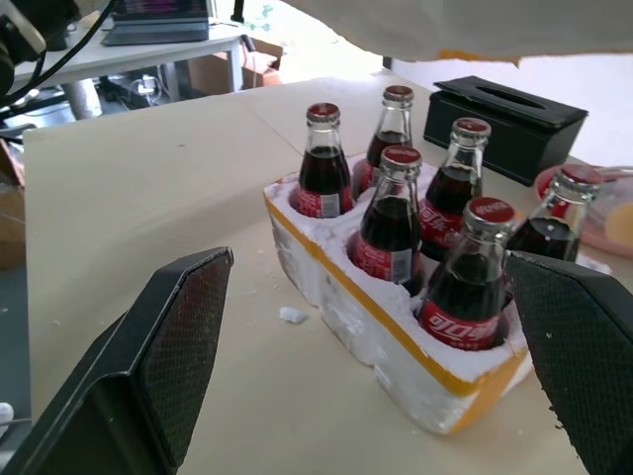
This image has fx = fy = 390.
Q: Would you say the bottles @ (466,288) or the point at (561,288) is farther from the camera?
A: the bottles @ (466,288)
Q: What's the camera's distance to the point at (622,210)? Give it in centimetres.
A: 46.8 centimetres
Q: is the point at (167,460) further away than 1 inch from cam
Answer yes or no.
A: yes
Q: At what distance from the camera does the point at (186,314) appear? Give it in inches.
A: 2.8 inches
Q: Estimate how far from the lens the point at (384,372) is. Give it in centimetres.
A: 30.1 centimetres
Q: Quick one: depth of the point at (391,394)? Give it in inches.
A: 12.1 inches
